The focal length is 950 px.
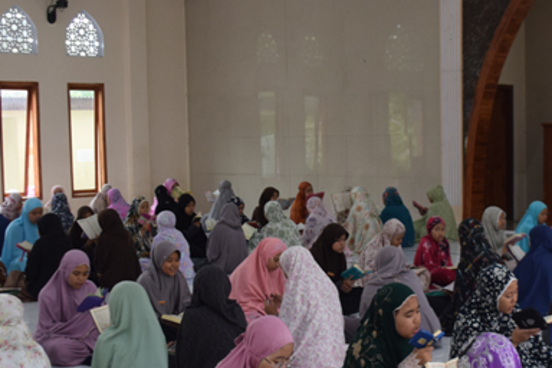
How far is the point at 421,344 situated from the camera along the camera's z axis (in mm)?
3777

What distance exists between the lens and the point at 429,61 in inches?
441

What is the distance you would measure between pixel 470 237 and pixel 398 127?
5.88 m

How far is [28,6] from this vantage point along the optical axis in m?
12.6

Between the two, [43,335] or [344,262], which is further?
[344,262]

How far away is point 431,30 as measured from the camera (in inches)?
438

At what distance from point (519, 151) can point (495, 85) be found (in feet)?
8.84

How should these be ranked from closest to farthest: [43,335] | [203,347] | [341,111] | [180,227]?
[203,347] < [43,335] < [180,227] < [341,111]

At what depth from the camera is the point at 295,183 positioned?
12.9 metres

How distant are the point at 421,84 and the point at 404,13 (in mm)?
886

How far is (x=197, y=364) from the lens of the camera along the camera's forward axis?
4841 mm

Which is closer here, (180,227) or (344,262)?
(344,262)

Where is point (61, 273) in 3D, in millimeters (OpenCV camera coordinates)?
(-1284, 544, 5822)

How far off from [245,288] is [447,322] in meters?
1.34

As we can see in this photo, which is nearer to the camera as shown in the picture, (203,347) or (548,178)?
(203,347)

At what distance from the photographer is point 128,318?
4.62 meters

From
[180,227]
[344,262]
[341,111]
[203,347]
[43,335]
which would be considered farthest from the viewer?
[341,111]

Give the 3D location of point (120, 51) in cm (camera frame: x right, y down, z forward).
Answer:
(-216, -185, 1351)

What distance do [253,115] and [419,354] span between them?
31.8 ft

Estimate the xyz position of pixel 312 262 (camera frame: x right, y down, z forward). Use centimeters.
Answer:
(22, 46, 556)

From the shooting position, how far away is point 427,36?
36.7 feet

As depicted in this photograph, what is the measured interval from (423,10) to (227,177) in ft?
13.3

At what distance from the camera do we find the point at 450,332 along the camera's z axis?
6.06 m
